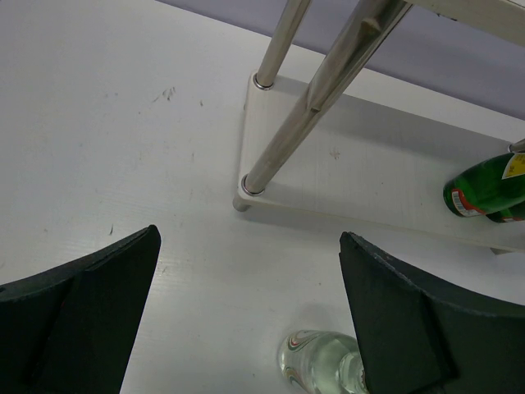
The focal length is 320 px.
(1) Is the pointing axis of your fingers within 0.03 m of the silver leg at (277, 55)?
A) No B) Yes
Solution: A) No
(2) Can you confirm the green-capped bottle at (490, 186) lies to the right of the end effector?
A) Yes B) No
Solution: A) Yes
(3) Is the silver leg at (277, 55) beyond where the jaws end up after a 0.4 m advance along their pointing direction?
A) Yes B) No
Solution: B) No
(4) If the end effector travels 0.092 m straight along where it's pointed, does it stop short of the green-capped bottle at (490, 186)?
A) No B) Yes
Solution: B) Yes
